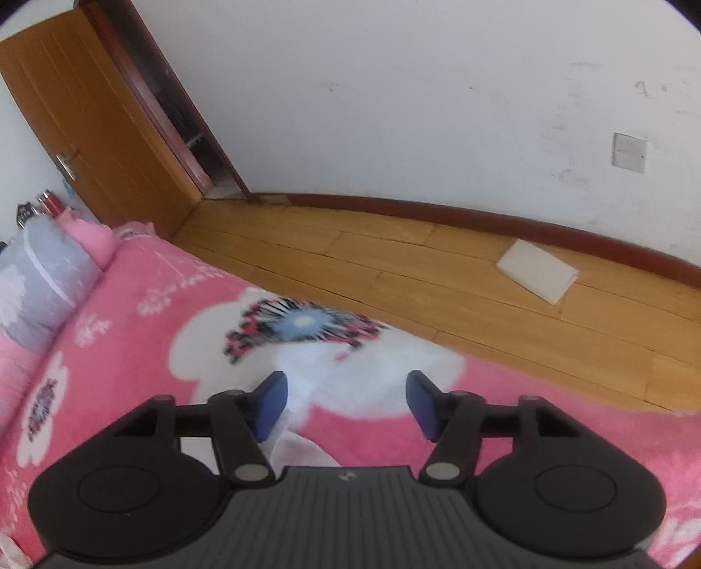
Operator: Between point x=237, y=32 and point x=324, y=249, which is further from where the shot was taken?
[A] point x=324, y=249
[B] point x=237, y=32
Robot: [A]
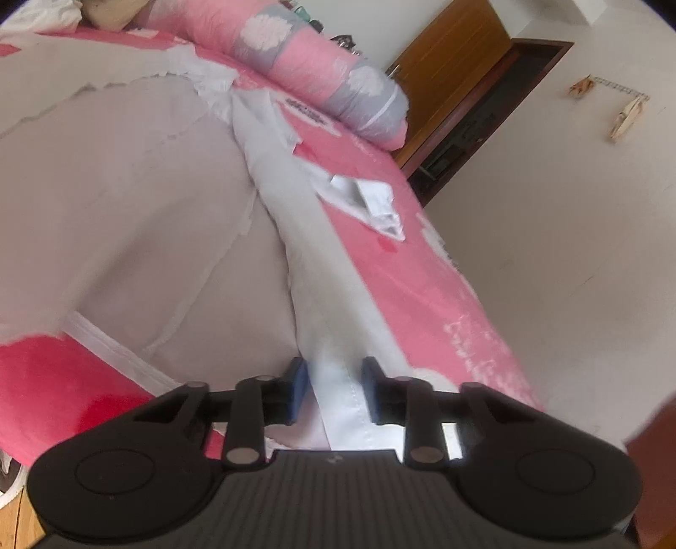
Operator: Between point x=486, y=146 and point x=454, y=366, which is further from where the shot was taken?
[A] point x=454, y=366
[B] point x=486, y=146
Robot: [B]
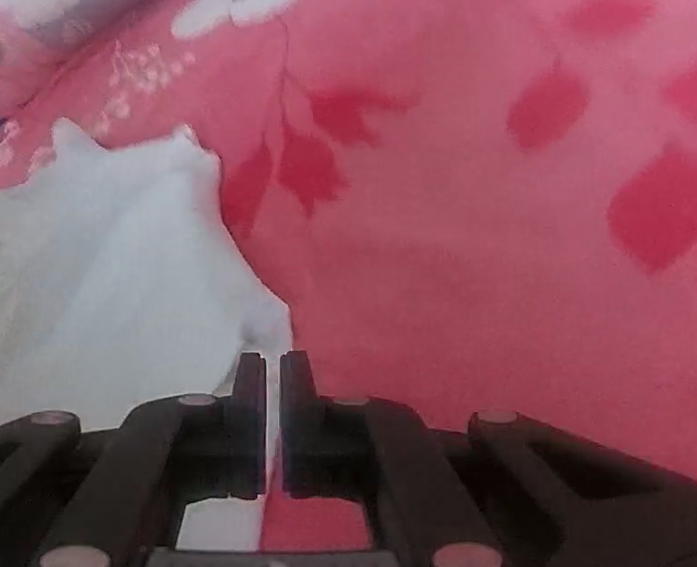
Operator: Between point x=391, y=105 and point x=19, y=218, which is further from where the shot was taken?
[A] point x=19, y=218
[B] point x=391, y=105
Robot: [A]
